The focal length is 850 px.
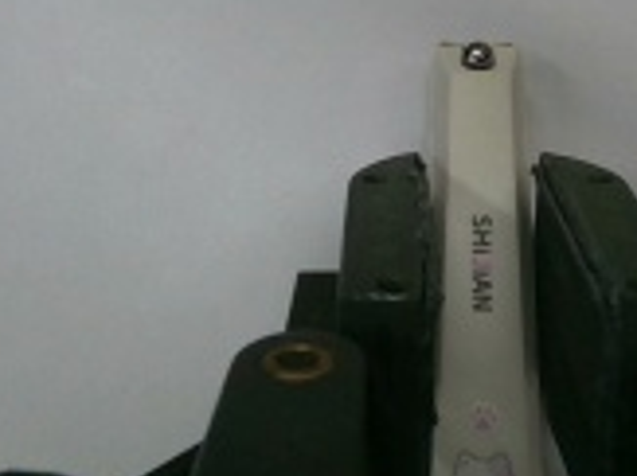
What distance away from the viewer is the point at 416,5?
12.7 cm

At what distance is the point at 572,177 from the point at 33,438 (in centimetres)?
7.3

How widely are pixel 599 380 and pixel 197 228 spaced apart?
0.213 ft

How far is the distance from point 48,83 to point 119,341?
0.140 ft

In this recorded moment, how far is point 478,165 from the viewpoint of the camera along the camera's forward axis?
0.09m

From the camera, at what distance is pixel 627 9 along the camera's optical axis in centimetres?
12.2

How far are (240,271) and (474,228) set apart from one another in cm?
3.9

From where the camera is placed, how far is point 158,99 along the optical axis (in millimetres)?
127

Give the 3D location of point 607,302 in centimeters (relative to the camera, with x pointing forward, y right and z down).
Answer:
(6.7, 2.3, 0.5)

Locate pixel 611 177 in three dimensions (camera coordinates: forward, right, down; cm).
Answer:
(8.7, 3.1, -0.6)

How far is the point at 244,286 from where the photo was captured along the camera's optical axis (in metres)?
0.11

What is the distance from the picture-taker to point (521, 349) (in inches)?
3.21

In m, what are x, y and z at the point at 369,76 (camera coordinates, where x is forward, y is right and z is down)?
(0.124, 0.008, -0.024)

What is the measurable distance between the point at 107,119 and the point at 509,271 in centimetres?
6.8

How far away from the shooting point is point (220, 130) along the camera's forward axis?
0.12 meters

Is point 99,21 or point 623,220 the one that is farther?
point 99,21

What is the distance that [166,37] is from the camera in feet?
0.43

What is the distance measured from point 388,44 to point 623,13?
3.6 cm

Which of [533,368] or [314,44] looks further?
[314,44]

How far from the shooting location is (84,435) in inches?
4.35
